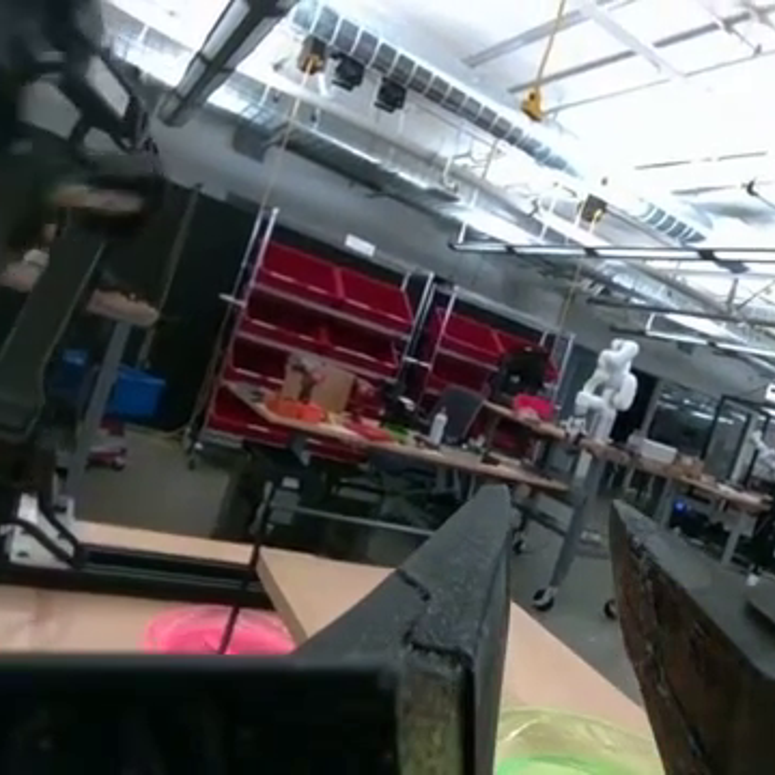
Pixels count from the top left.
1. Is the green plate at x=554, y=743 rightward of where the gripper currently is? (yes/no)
yes
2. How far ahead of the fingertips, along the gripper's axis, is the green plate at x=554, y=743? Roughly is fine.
6 in
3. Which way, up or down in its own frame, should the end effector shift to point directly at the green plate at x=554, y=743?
down
